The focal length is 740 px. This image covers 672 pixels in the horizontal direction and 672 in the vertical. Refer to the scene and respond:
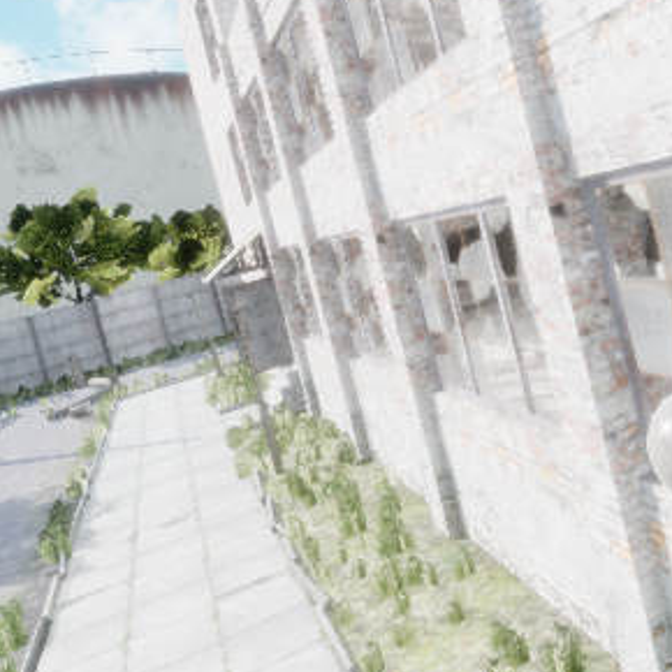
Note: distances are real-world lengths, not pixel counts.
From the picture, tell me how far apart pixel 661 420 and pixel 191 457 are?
671 inches

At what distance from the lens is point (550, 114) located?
15.9 feet

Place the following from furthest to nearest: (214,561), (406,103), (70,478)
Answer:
(70,478) → (214,561) → (406,103)

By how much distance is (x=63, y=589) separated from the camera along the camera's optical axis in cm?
1249

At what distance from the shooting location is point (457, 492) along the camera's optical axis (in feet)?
31.6

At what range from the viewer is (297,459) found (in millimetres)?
14307

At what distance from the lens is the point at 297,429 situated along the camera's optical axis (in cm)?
1621

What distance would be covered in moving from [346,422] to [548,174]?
1014cm

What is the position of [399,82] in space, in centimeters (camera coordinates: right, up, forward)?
(70, 277, 781)

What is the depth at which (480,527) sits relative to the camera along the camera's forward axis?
9121 millimetres

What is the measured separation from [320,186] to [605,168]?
8.14 metres

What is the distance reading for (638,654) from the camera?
221 inches

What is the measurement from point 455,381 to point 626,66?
6.14m

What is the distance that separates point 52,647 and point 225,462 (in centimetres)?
645

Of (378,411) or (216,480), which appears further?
(216,480)

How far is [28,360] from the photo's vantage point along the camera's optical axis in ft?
137

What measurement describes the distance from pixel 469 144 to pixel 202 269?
140 feet

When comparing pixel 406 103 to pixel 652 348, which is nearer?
pixel 652 348

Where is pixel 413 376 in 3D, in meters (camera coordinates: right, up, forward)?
(1.04, -0.47, 9.54)

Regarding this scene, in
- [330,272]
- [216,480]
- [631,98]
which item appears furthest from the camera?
[216,480]

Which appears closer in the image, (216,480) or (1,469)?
(216,480)

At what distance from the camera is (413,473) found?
11.6 m

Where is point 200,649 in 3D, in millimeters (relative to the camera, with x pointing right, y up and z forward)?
(-1341, -3371, 9354)
